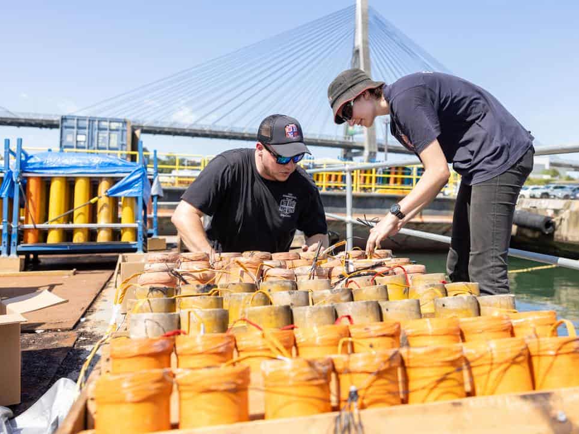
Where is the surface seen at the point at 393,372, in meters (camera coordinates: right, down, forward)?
(0.26, 0.39, 1.35)

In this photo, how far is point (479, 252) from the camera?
2.28 metres

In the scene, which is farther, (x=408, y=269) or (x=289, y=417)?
(x=408, y=269)

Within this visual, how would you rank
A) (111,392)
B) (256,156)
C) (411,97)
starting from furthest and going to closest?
(256,156) > (411,97) > (111,392)

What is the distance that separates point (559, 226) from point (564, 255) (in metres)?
1.30

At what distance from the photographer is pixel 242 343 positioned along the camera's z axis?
1.51 meters

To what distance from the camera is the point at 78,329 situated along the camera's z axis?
378 centimetres

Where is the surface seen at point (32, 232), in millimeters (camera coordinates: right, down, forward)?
(-3590, 215, 7939)

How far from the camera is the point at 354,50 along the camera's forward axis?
3240 centimetres

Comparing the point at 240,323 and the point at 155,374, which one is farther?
the point at 240,323

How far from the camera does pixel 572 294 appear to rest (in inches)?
357

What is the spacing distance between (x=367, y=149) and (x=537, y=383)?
21.4m

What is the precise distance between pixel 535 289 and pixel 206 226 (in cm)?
762

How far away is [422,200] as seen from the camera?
2152mm

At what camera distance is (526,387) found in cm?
139

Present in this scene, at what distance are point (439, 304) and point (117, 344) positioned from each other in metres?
1.02

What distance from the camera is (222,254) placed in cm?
295

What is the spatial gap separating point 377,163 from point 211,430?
3739 mm

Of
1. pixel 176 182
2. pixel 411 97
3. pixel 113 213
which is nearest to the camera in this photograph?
pixel 411 97

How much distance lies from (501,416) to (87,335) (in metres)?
2.93

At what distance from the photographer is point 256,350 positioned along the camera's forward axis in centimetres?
150

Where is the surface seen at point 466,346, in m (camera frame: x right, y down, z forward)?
(0.47, 0.35, 1.42)
